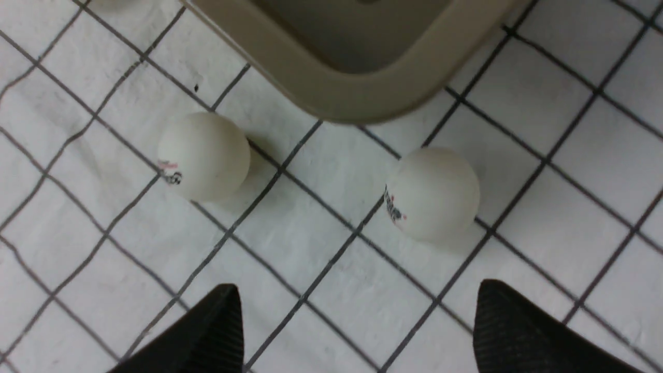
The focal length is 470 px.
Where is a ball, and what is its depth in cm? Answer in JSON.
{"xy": [203, 153], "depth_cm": 19.8}
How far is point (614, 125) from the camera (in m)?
0.22
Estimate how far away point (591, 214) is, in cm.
21.4
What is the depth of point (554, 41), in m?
0.23
